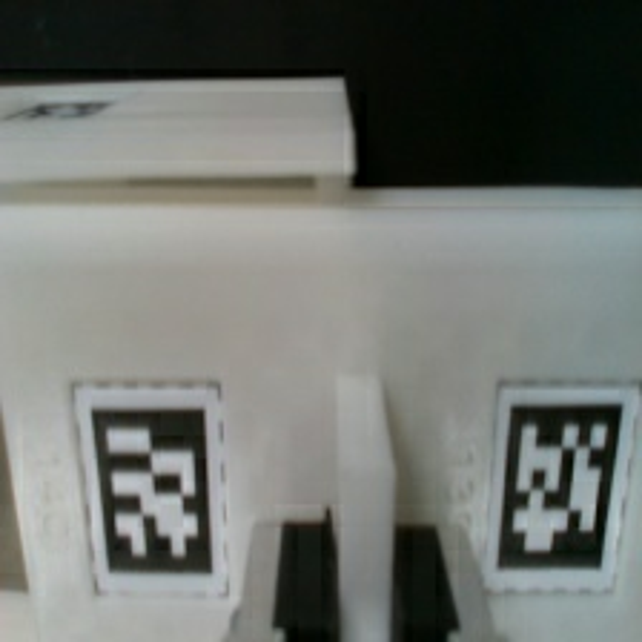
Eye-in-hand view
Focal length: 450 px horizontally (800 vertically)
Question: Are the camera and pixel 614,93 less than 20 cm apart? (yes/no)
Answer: Yes.

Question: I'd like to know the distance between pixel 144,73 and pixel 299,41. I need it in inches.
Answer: Roughly 1.7 in.

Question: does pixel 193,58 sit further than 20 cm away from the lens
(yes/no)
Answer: No.

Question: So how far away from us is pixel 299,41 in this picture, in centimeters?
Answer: Roughly 12.2 cm.

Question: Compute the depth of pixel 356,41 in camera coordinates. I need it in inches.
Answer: Roughly 4.8 in.

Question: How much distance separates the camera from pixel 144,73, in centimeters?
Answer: Roughly 12.4 cm.

